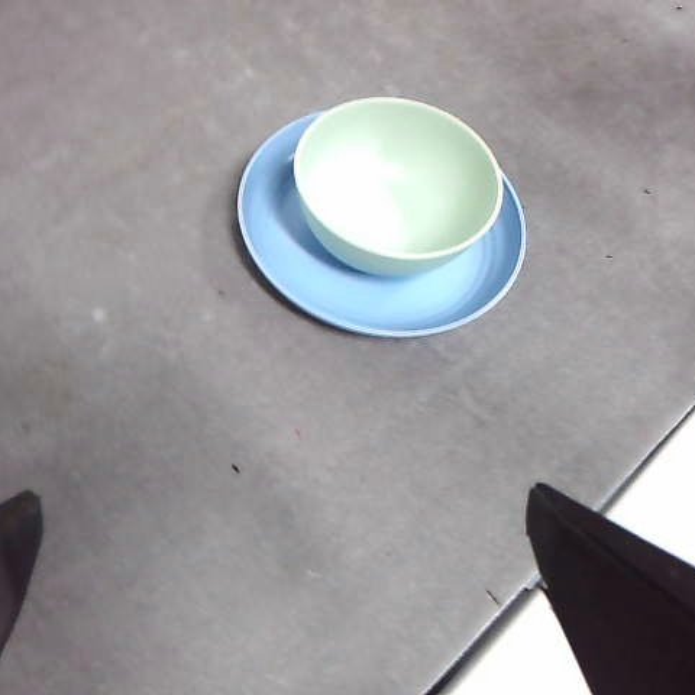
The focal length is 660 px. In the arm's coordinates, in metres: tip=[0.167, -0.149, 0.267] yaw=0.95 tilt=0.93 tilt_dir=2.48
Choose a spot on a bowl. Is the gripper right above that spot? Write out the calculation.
Bowl: pixel (397, 181)
Going straight down, the gripper lands at: (264, 672)
Offset right in the image ≈ 0.096 m
Offset up in the image ≈ 0.330 m
Image right, in the arm's axes = (cos(yaw), sin(yaw)) = (cos(0.95), sin(0.95)) = (0.582, 0.813)
Image up, in the arm's axes = (-sin(yaw), cos(yaw)) = (-0.813, 0.582)
Move = offset right * image right + offset up * image up = 0.096 * (0.582, 0.813) + 0.330 * (-0.813, 0.582) = (-0.212, 0.270) m
New position = tip + move = (0.167, -0.149) + (-0.212, 0.270) = (-0.045, 0.121) m
Length of the move = sqrt((-0.212)^2 + 0.270^2) = 0.343 m
Lined up (within 0.02 m)? 0.343 >= 0.02, so no
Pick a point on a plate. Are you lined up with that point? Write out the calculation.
Plate: pixel (291, 254)
Going straight down, the gripper lands at: (264, 672)
Offset right in the image ≈ 0.016 m
Offset up in the image ≈ 0.258 m
Image right, in the arm's axes = (cos(yaw), sin(yaw)) = (cos(0.95), sin(0.95)) = (0.582, 0.813)
Image up, in the arm's axes = (-sin(yaw), cos(yaw)) = (-0.813, 0.582)
Move = offset right * image right + offset up * image up = 0.016 * (0.582, 0.813) + 0.258 * (-0.813, 0.582) = (-0.200, 0.163) m
New position = tip + move = (0.167, -0.149) + (-0.200, 0.163) = (-0.033, 0.014) m
Length of the move = sqrt((-0.200)^2 + 0.163^2) = 0.258 m
Lined up (within 0.02 m)? 0.258 >= 0.02, so no
